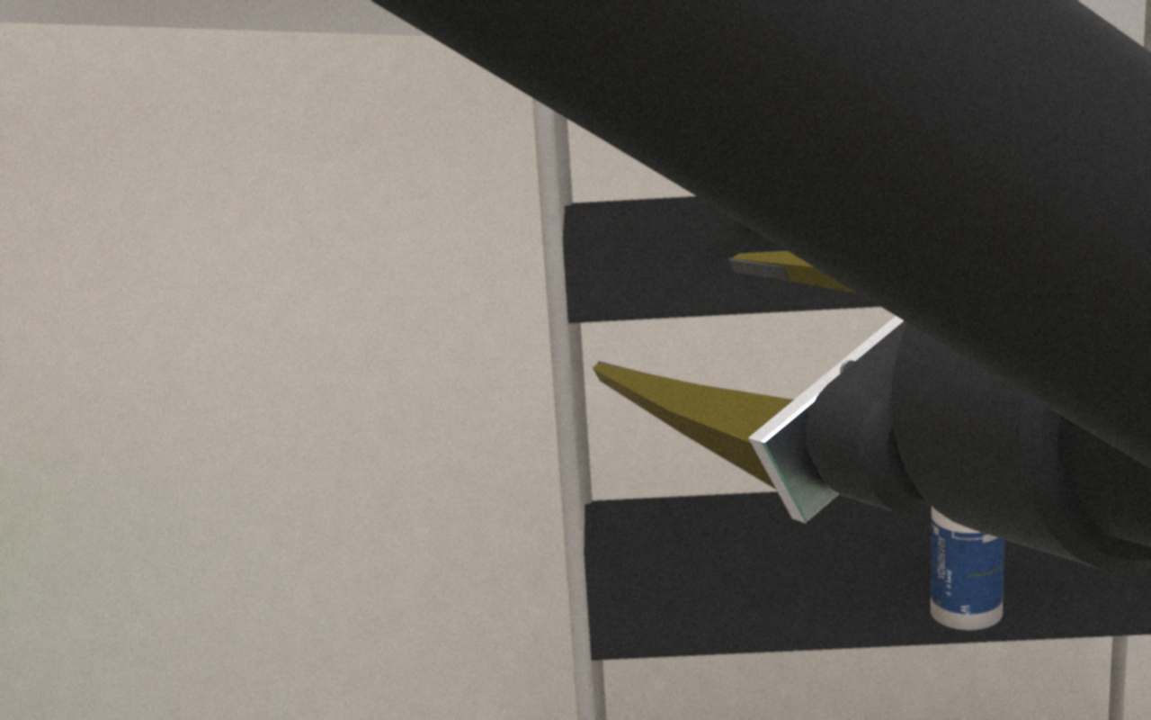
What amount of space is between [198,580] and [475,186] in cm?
162.5

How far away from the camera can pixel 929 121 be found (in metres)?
0.250

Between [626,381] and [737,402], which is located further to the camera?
[626,381]

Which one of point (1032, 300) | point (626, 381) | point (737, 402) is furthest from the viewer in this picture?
point (626, 381)

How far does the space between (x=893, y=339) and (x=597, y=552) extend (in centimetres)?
137.6

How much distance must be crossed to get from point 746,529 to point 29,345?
1806mm

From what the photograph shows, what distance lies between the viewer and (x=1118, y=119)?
0.856ft

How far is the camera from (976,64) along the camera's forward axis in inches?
9.88

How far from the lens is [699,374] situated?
2.955m

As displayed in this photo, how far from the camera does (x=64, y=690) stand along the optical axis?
7.290 ft

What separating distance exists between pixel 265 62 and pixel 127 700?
3.082m

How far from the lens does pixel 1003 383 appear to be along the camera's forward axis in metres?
0.374

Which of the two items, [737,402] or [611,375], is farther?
[611,375]

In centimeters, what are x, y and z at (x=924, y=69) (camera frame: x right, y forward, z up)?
(4.5, 24.9, 3.8)

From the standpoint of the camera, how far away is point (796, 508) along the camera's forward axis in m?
0.436

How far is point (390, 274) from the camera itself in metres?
3.459

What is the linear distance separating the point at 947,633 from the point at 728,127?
4.692 feet

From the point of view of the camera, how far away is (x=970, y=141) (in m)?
0.253

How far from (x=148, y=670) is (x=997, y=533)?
1.969m

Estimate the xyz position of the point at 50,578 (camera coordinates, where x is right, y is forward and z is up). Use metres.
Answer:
(-0.677, 2.477, -0.281)

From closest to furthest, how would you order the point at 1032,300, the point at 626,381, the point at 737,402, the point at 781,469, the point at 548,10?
1. the point at 548,10
2. the point at 1032,300
3. the point at 781,469
4. the point at 737,402
5. the point at 626,381

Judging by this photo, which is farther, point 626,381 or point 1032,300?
point 626,381

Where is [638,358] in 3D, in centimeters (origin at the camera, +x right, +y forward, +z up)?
(10.0, 302.9, 0.2)
